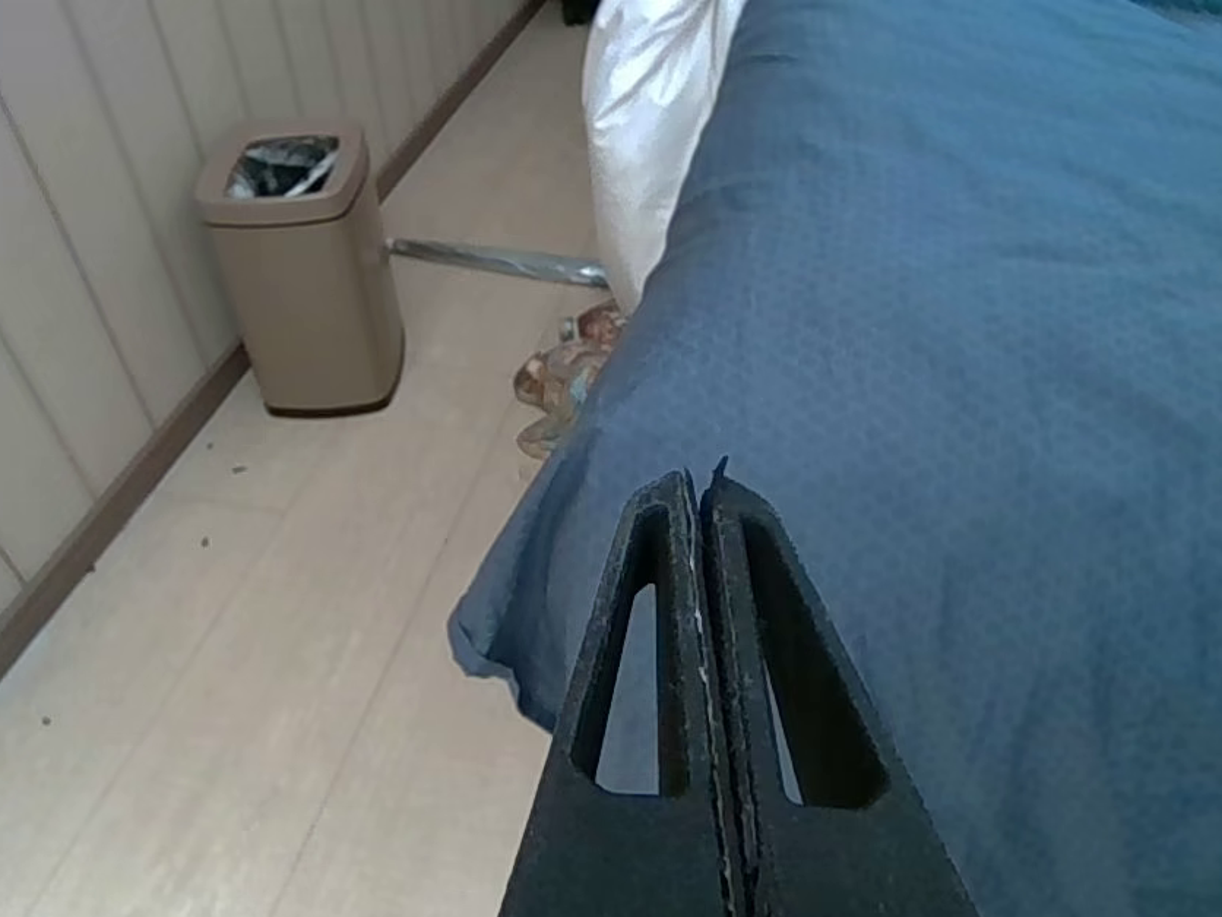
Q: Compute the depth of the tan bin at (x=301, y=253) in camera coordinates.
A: Around 91.8cm.
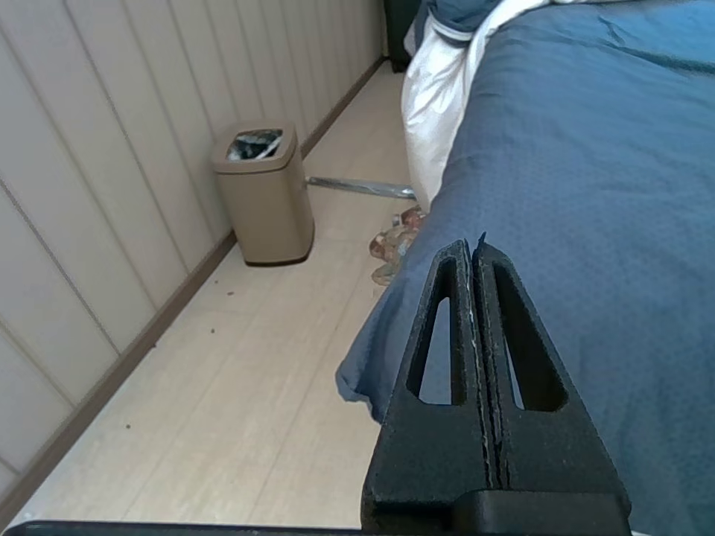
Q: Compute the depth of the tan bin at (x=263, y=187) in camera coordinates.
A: Around 94.7cm.
